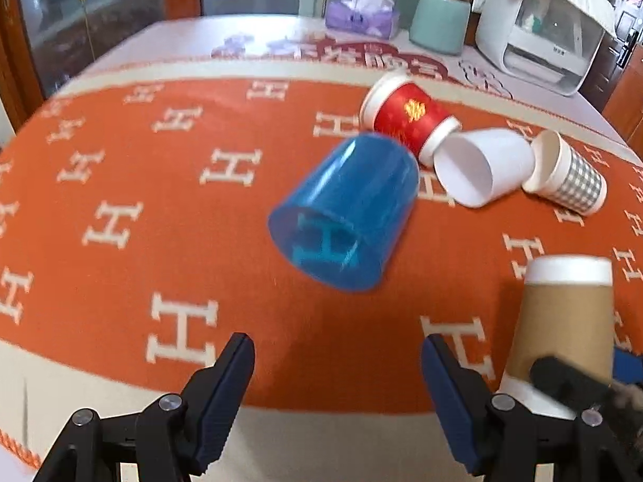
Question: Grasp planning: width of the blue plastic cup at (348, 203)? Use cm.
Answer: Around 6.6 cm across.

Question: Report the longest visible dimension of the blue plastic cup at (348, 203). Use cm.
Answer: My estimate is 11.3 cm.

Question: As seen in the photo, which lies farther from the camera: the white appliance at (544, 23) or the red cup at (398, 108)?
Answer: The white appliance is further away.

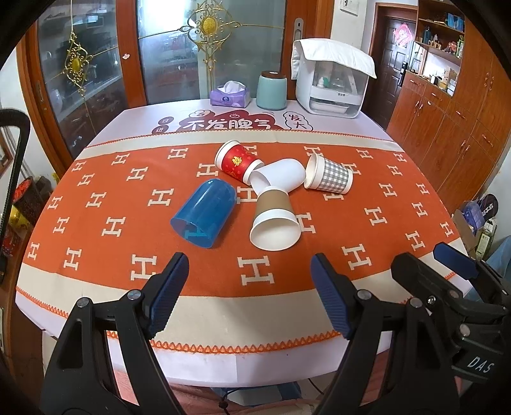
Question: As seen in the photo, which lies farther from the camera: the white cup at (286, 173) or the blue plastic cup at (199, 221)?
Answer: The white cup is further away.

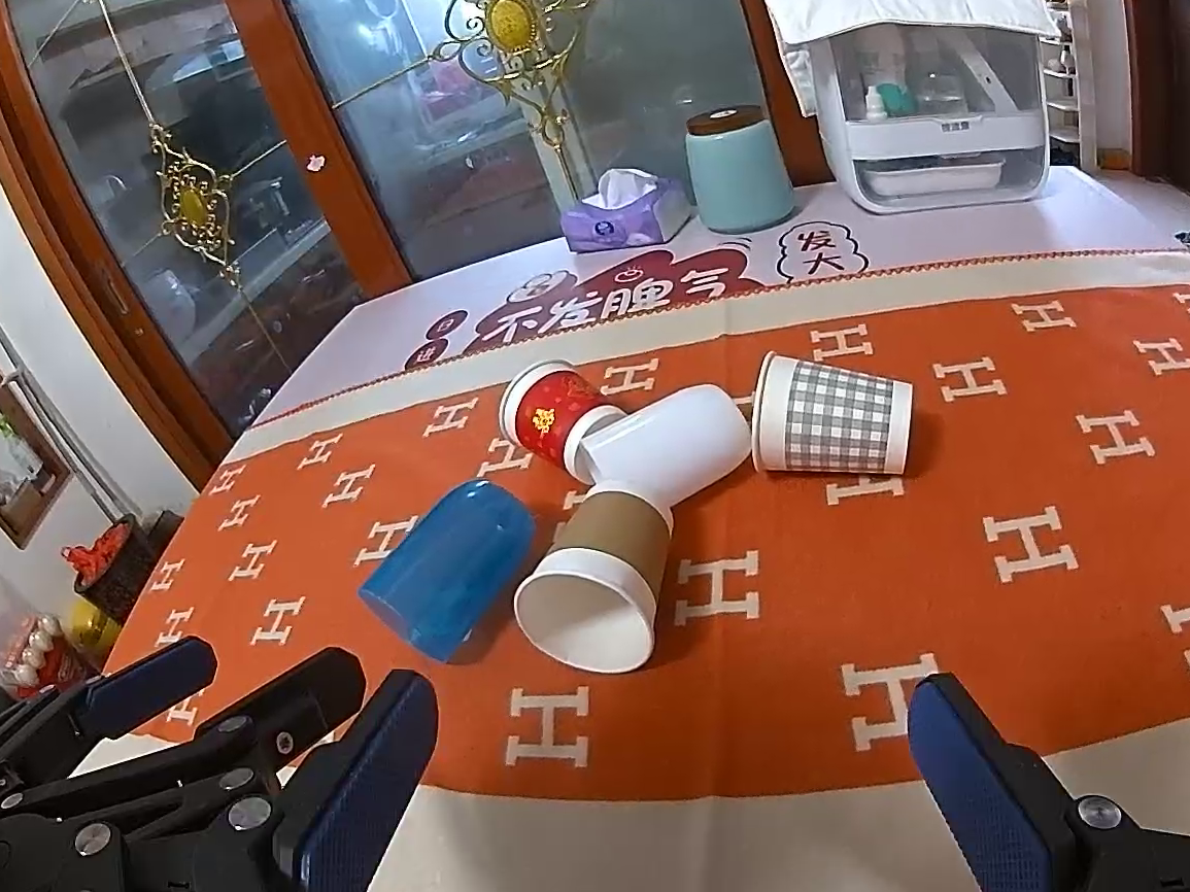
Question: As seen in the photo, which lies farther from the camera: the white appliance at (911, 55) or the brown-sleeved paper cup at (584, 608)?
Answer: The white appliance is further away.

